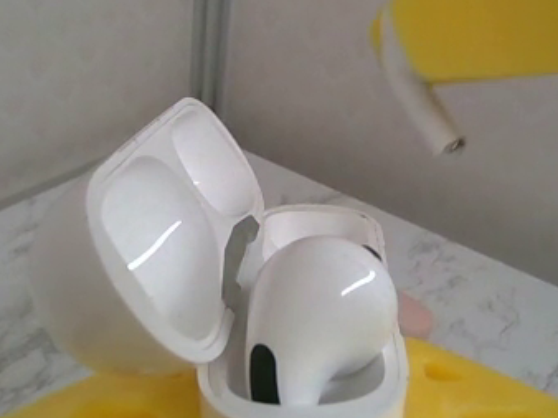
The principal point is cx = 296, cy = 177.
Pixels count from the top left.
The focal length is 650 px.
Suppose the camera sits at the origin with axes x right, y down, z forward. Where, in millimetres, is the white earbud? (3, 11, 62)
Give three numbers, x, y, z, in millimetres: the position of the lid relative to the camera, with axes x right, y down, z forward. (-15, 7, 59)
